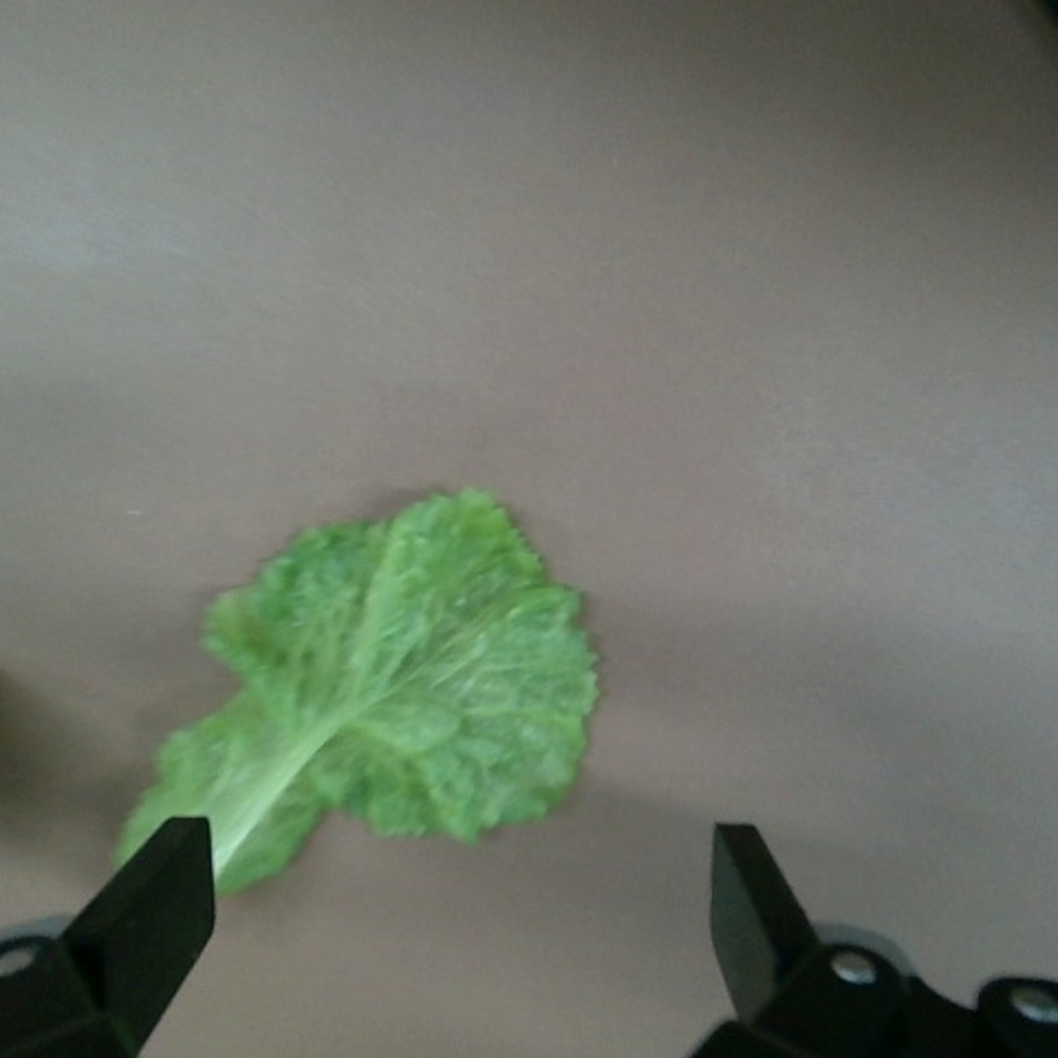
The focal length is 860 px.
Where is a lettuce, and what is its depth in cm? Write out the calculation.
Location: (411, 655)
Endpoints: (308, 532), (370, 825)
Span in the image = √((370 - 308)² + (825 - 532)²) = 299 px
True span ≈ 10.2 cm
Depth = focal length × true span / span in the image = 860 × 10.2 / 299 = 29.3 cm
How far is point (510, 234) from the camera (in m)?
0.274
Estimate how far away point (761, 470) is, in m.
0.284
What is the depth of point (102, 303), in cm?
27.3
